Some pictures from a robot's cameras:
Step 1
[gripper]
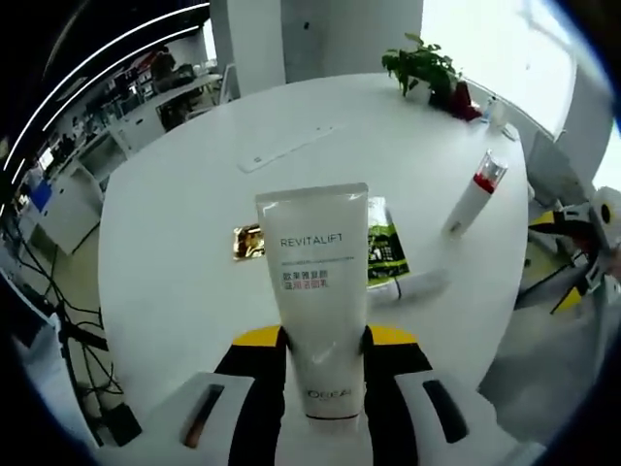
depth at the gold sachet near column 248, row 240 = 0.312m
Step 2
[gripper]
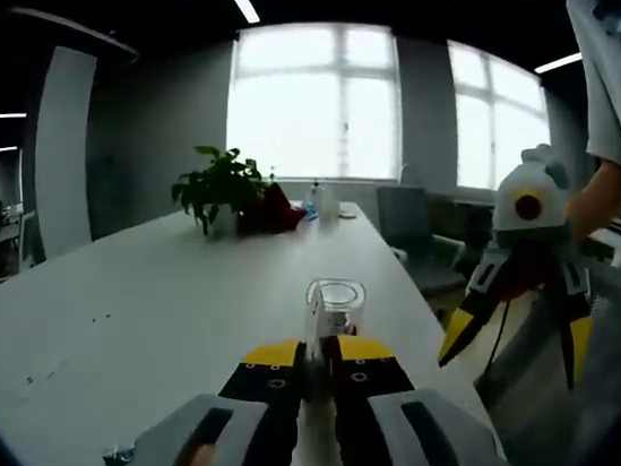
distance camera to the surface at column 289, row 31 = 1.956m
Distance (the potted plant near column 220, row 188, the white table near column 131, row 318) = 0.572m
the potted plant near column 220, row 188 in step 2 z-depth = 0.804m
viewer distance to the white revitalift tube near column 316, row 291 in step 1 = 0.098m
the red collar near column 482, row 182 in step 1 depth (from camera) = 0.203m
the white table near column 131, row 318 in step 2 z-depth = 0.328m
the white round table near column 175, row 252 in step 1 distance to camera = 0.303m
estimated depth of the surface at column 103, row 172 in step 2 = 2.329m
